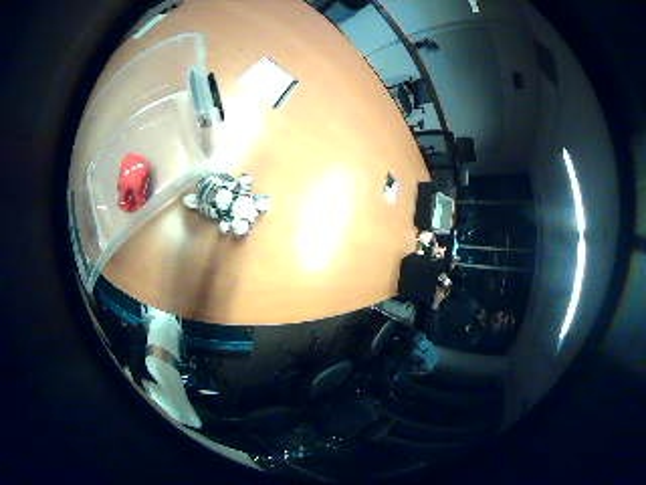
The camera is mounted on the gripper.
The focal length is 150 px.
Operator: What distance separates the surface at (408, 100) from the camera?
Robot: approx. 203.8 cm
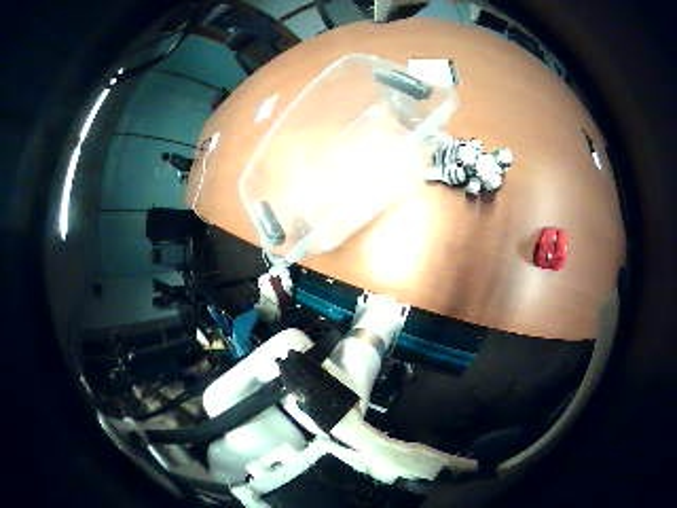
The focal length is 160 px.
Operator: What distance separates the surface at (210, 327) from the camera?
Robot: approx. 76.9 cm
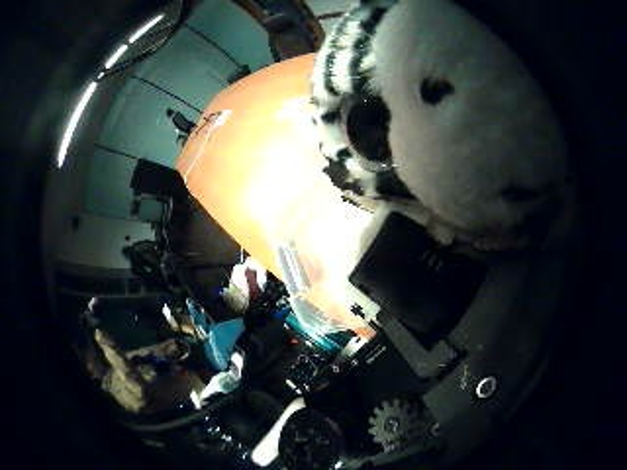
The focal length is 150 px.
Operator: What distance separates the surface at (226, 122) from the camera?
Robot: approx. 91.2 cm
